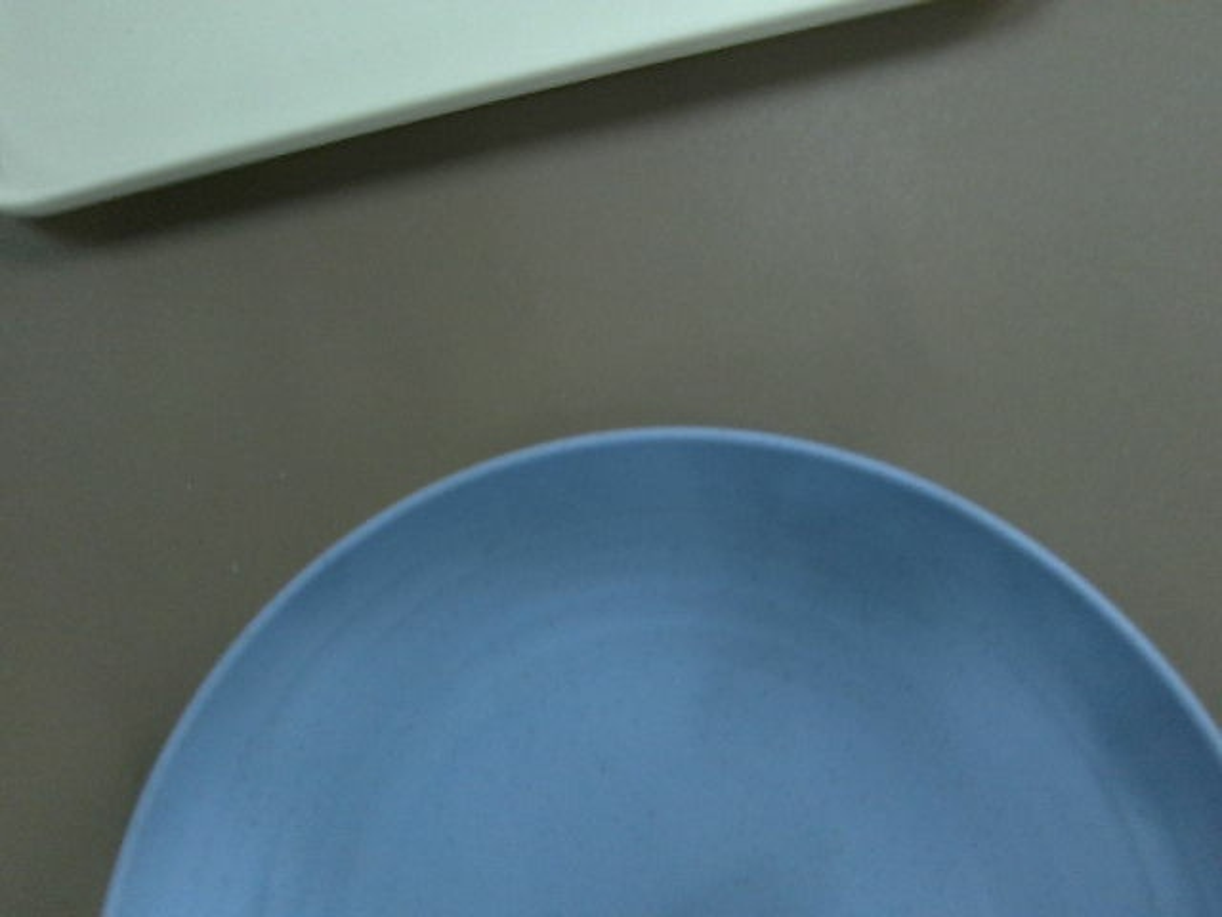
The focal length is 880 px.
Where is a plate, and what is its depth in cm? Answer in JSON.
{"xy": [673, 673], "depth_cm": 19.6}
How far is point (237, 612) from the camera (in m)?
0.212
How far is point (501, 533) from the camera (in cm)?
19.0
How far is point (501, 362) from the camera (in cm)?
21.6
